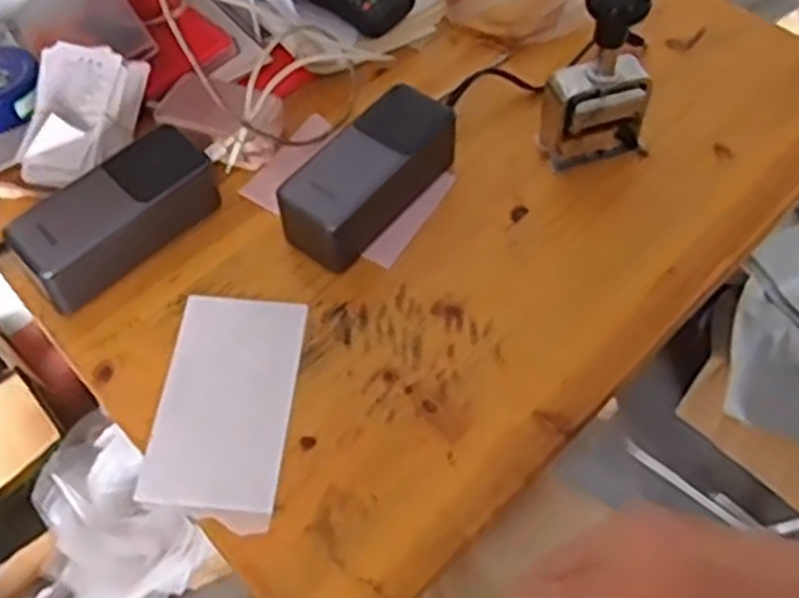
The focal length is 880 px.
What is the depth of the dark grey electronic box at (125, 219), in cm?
58.2
